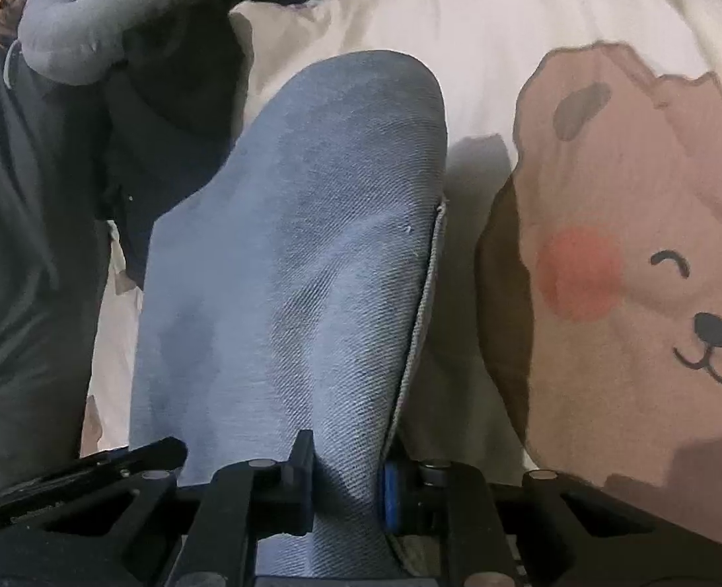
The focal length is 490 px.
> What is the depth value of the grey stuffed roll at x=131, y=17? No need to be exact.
0.34 m or so.
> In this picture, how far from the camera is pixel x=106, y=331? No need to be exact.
Around 0.55 m.
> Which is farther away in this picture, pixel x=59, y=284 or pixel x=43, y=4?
Pixel x=59, y=284 sits farther back.
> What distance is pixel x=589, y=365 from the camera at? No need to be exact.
Its depth is about 0.17 m.
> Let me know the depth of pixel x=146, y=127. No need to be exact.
0.36 m from the camera.
